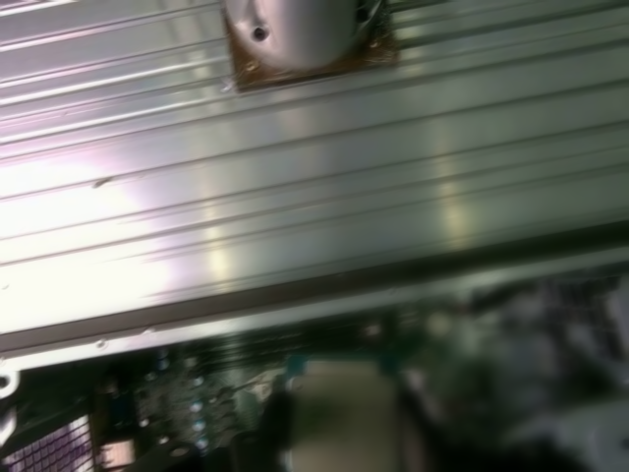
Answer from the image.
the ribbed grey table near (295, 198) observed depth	36.7 cm
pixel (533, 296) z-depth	33.7 cm
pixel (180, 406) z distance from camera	32.1 cm
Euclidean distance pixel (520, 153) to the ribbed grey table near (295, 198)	21.6 cm
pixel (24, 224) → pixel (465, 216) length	42.5 cm
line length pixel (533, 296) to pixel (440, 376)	10.9 cm
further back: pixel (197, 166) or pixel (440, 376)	pixel (197, 166)
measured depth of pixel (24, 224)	37.7 cm
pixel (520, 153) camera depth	36.4 cm
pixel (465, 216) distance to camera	36.1 cm
